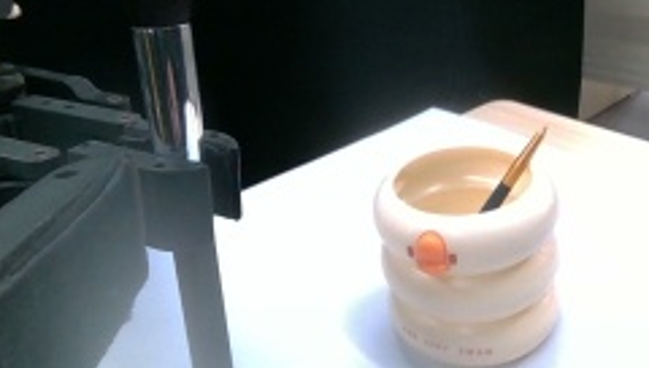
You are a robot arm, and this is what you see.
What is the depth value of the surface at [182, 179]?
Approximately 14.9 cm.

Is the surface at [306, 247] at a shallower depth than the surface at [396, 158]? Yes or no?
Yes.

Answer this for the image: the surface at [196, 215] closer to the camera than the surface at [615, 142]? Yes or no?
Yes.

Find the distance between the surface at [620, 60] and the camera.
I'd say 161.8 cm.

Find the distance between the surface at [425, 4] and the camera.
Estimated at 139.4 cm.

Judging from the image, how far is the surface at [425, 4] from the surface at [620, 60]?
They're about 65.7 cm apart.

